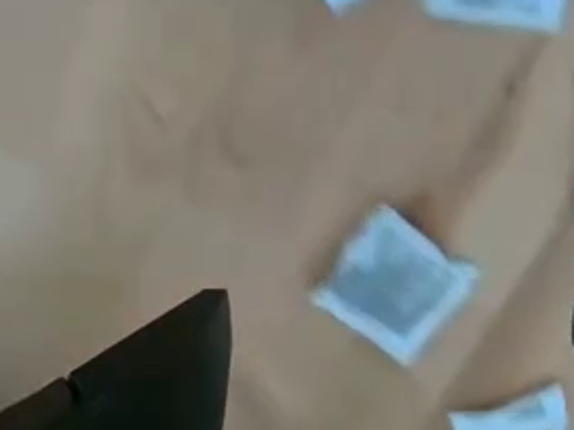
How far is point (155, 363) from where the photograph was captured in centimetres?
8.0

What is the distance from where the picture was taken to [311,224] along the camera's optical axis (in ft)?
0.839

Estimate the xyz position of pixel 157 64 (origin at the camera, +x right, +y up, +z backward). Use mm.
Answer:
(-43, 50, -229)

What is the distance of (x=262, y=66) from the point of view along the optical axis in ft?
0.755

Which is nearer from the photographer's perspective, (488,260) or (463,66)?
(463,66)

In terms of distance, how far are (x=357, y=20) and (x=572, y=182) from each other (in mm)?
104

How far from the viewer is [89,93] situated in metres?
0.233

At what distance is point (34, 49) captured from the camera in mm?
226

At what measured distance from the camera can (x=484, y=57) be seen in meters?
0.231

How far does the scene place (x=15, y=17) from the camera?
22.1cm

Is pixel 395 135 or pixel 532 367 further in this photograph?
pixel 532 367

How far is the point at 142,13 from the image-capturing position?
22.2cm

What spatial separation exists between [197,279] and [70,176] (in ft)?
0.196

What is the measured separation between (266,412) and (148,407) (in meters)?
0.226

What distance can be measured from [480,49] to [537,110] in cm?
3.2

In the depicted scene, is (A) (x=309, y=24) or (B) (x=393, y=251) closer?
(A) (x=309, y=24)

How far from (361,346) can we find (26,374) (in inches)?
5.27

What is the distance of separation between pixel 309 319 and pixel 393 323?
0.034 meters

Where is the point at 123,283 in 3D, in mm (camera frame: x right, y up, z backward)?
(-61, -26, -264)

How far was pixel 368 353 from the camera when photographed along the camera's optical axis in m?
0.282

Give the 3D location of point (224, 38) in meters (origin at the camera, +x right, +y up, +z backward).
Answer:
(-0.020, 0.058, -0.226)
